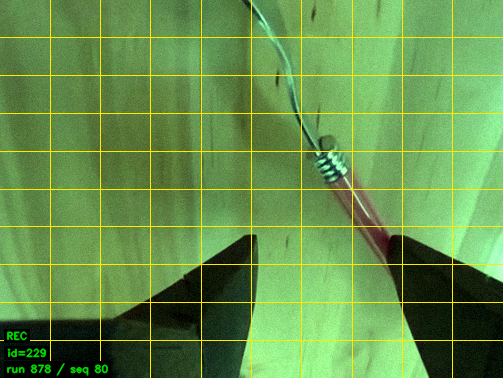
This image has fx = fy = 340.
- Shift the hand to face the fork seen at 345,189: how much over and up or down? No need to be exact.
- Shift it 1 centimeter right and 2 centimeters up.
